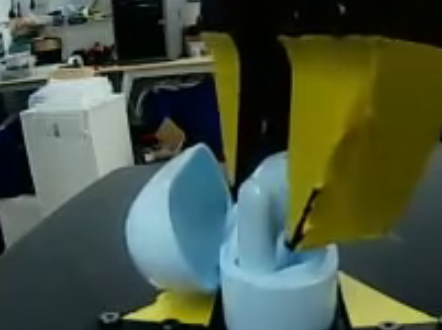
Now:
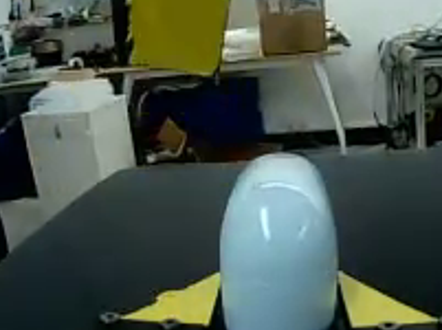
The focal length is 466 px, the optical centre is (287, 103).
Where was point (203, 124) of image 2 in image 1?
[201, 123]
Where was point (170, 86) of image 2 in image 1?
[169, 85]
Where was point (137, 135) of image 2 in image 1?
[135, 133]
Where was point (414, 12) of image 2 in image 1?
hidden
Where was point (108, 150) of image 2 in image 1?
[107, 148]
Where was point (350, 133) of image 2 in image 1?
hidden
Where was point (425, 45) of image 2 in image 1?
hidden
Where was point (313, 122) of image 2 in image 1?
hidden
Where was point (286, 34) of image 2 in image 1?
hidden
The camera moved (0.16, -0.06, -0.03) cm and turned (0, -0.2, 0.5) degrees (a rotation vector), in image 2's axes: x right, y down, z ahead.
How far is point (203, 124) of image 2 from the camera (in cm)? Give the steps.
Same point in image 1: (201, 123)
Lens distortion: small
With the camera's turn undone = (201, 123) rotated by (0, 0.2, -0.5) degrees = (203, 124)
Parallax in x = 203 - 203 = 0 px, too small to triangulate
Depth by eye: about 271.5 cm
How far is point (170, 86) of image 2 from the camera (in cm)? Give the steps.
Same point in image 1: (169, 85)
Lens distortion: small
With the camera's turn undone = (169, 85) rotated by (0, 0.2, -0.5) degrees = (171, 86)
Parallax in x = 171 - 170 = 1 px, too small to triangulate
Depth by eye: about 274.3 cm
